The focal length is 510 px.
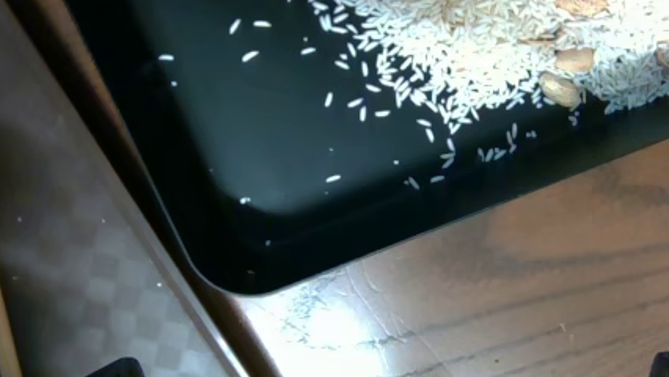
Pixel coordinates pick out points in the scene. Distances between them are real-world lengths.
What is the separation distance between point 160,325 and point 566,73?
222mm

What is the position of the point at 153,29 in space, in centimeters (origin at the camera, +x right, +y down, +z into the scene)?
(-7.6, -6.7, 22.7)

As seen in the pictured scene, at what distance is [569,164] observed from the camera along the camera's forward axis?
21.0 cm

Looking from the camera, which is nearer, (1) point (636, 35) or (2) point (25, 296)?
(1) point (636, 35)

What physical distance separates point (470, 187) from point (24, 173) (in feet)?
0.646

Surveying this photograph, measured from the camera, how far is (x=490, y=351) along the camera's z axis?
0.250 m

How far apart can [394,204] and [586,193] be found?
94 mm

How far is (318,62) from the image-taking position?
0.227 meters

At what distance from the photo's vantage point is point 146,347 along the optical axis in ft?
0.821

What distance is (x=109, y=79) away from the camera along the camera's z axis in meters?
0.201

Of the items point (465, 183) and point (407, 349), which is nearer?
point (465, 183)

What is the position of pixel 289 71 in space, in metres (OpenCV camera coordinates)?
(-0.019, -0.051, 0.228)

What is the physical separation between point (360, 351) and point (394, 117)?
4.58 inches

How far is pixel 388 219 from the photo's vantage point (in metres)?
0.226

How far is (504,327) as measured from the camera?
0.248 m

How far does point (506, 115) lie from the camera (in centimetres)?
22.8

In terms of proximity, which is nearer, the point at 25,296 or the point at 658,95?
the point at 658,95

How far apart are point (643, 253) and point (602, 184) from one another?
0.142 feet

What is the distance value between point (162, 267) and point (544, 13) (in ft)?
0.678

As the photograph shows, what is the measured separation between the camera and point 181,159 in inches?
8.99

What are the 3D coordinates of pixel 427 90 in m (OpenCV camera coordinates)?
(0.042, -0.044, 0.227)
